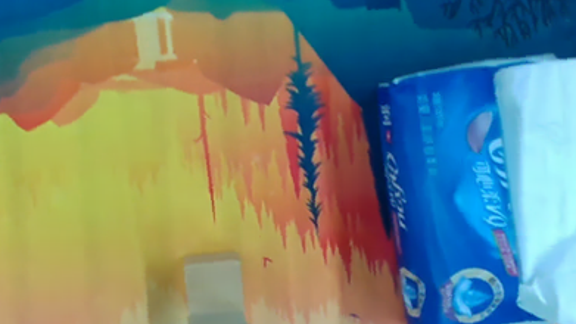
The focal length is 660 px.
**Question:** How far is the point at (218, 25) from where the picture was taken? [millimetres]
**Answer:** The camera is 371 millimetres from the point at (218, 25).

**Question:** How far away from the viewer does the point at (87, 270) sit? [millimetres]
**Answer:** 363 millimetres or so.

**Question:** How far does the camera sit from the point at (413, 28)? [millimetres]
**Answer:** Estimated at 389 millimetres.

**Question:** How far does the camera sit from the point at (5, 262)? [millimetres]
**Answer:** It's roughly 355 millimetres from the lens.

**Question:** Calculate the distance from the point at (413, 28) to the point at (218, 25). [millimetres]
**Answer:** It's about 110 millimetres.

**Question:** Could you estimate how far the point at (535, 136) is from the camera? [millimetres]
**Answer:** Maybe 348 millimetres.

